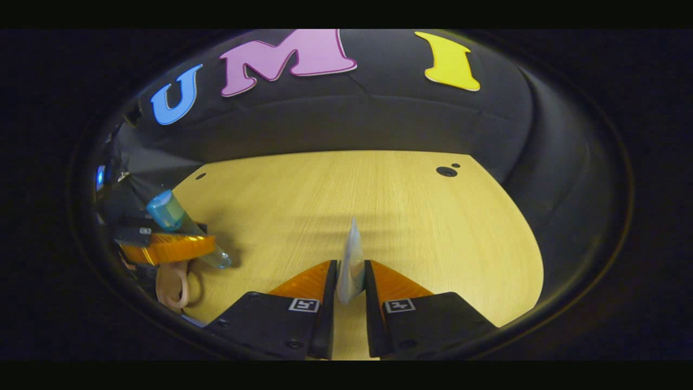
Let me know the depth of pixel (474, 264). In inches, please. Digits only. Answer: 6.7
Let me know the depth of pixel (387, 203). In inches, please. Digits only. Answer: 11.1
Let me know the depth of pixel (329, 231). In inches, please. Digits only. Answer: 9.8
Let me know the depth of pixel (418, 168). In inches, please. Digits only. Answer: 14.4
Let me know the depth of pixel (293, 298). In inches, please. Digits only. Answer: 2.9
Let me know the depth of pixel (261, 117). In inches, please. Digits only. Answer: 14.9
